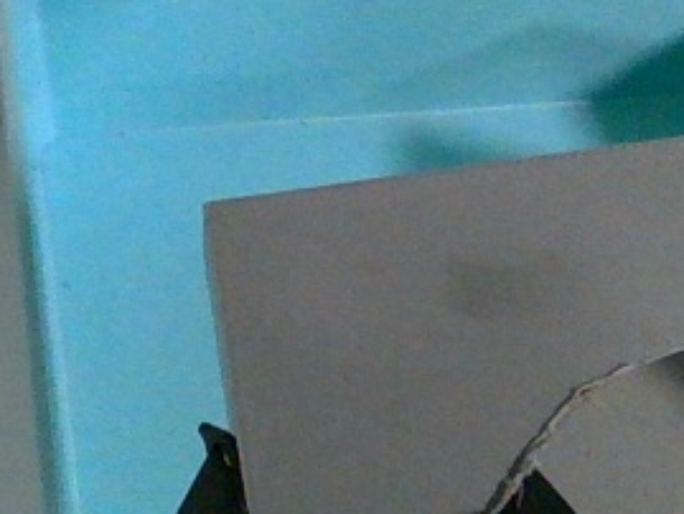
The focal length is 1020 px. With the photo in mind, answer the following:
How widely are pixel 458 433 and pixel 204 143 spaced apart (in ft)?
0.979

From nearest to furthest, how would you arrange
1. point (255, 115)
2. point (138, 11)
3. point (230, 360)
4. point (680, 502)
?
1. point (230, 360)
2. point (680, 502)
3. point (138, 11)
4. point (255, 115)

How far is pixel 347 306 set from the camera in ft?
0.288

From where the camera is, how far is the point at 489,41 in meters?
0.382

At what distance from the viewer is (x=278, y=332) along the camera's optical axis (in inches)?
3.41

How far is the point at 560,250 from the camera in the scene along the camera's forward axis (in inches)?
3.61

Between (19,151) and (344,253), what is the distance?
7.01 inches

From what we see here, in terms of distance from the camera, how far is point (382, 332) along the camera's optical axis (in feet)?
0.289

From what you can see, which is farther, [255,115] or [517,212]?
[255,115]

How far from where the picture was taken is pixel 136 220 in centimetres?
35.2

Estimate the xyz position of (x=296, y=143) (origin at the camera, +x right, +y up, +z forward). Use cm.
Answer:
(-1.8, 4.3, 38.5)

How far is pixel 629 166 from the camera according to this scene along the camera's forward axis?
94 mm

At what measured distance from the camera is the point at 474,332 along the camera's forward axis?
90 mm

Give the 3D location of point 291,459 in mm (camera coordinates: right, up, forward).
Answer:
(-4, -17, 86)

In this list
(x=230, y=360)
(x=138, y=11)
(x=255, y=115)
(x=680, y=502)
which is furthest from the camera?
(x=255, y=115)

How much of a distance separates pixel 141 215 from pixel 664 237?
0.913 feet

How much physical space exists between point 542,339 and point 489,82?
0.324m

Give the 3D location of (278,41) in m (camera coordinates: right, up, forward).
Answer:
(-0.023, 0.075, 0.352)

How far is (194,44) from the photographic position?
1.121 feet

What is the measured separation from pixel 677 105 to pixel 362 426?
0.391m

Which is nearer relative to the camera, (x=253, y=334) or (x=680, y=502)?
(x=253, y=334)

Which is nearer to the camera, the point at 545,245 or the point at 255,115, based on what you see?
the point at 545,245
